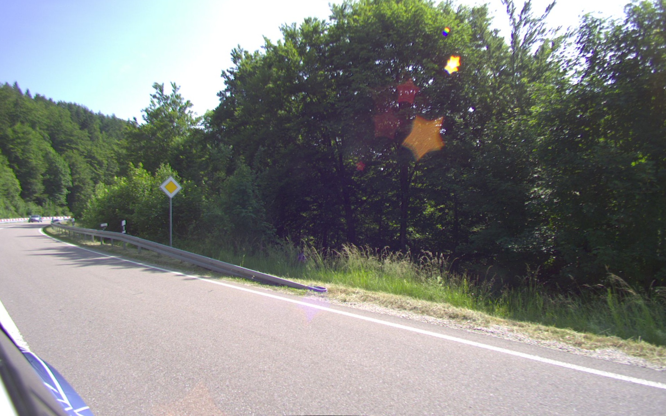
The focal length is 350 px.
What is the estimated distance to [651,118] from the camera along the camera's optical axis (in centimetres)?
851

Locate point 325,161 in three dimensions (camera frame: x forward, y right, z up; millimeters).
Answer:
(19185, -152, 2450)

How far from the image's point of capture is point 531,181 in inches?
553

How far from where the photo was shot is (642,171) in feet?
27.9

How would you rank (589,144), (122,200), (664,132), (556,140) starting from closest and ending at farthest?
(664,132)
(589,144)
(556,140)
(122,200)

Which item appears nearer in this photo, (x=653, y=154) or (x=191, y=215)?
(x=653, y=154)

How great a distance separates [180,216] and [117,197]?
8.02m

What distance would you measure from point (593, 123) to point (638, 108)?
61.2 inches

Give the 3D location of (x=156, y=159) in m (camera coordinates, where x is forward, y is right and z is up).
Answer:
(53.15, -26.25, 7.07)

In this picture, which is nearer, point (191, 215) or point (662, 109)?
point (662, 109)

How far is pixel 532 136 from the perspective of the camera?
13.4m

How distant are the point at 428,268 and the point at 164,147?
48.8 m

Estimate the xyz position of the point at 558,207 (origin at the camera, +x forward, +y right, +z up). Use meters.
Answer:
(10.78, 7.18, -0.01)

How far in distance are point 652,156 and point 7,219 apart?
9795 centimetres

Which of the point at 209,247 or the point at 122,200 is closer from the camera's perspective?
the point at 209,247

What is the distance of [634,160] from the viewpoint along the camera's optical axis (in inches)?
326

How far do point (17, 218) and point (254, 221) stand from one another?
9324cm

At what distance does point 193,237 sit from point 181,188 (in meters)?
4.50

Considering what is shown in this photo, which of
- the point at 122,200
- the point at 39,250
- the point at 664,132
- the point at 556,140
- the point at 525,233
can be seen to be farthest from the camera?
the point at 122,200

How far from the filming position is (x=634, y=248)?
8.52 meters

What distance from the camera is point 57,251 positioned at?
50.1ft

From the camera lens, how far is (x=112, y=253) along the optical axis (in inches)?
568

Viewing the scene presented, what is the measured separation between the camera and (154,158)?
52.5m
